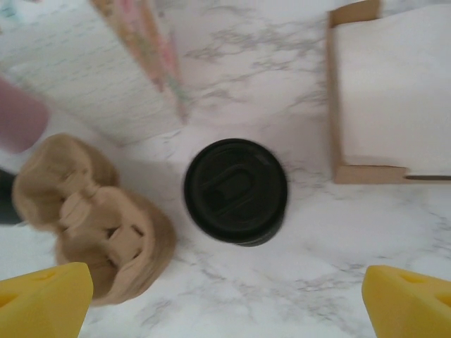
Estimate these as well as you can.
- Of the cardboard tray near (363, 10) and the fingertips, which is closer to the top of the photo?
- the cardboard tray near (363, 10)
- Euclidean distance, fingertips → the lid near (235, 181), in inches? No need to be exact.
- 5 in
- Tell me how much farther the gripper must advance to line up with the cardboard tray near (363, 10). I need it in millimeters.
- 316 mm
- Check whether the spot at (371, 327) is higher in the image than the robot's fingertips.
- no
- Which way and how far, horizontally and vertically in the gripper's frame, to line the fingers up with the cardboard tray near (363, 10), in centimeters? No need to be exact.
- 16 cm right, 11 cm up
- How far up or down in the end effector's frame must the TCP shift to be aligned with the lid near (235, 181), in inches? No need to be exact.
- 1 in down
